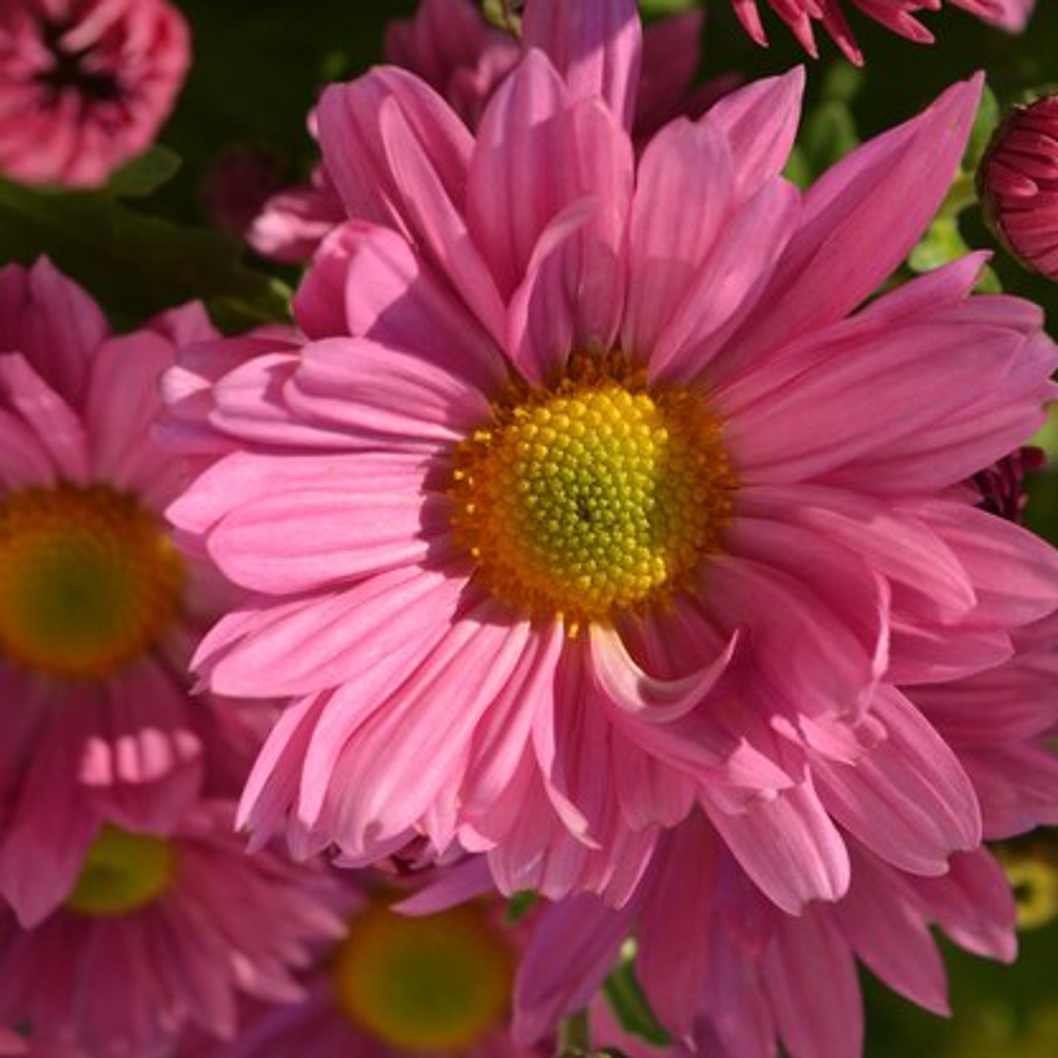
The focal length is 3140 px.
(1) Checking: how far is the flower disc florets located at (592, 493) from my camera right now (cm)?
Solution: 21.0 cm or so.
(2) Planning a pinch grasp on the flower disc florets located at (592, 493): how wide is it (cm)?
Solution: Somewhere near 1.9 cm.
